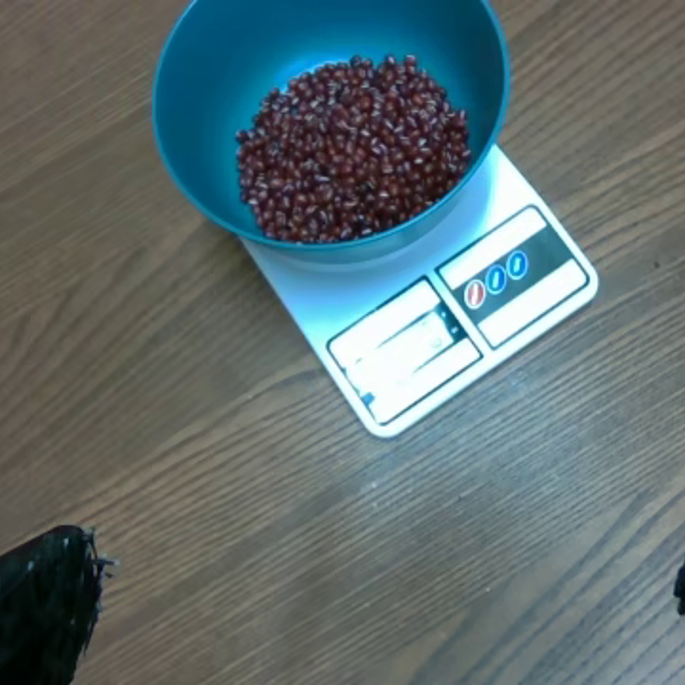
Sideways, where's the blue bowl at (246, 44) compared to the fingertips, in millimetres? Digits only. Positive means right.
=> -83
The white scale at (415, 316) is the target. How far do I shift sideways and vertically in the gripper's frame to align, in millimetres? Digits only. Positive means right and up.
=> (+10, -65)
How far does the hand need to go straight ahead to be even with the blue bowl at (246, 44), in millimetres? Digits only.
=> 301
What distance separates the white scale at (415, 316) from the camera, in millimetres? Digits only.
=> 342
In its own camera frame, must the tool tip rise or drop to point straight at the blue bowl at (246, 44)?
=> up
